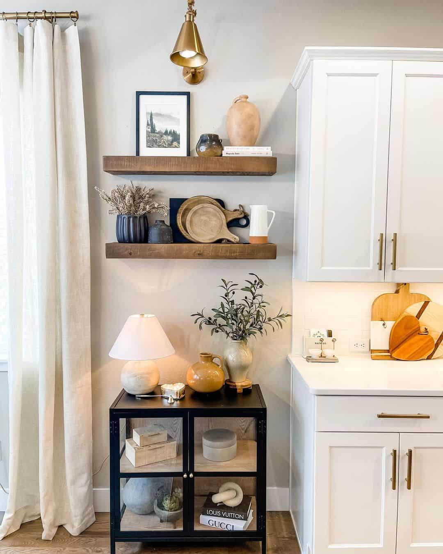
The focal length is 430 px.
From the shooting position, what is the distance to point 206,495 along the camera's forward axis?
2.02 metres

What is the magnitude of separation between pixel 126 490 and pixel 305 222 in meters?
1.51

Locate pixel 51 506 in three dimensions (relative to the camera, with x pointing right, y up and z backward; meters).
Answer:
(-0.88, -1.19, -2.25)

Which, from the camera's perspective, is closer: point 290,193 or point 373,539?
point 373,539

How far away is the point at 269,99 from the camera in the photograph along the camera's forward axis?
90.2 inches

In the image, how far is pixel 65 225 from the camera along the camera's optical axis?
2.19 meters

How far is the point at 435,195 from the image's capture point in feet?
6.49

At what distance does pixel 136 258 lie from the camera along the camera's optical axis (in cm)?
217

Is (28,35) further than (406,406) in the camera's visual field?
Yes

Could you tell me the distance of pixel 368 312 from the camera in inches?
92.9

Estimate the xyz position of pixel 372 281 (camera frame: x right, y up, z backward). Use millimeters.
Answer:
(695, -22, -1996)

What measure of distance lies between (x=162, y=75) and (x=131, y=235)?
87 cm

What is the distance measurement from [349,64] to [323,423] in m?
1.58

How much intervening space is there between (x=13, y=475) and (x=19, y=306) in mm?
876

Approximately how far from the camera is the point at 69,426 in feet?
7.29

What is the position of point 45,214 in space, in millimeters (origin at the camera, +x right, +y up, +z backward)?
(-885, 314, -2174)

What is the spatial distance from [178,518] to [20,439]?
0.95 metres

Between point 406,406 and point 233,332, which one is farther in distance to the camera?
point 233,332

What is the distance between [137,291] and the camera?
2365mm

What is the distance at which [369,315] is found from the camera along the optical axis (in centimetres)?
236

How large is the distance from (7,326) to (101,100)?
129 centimetres
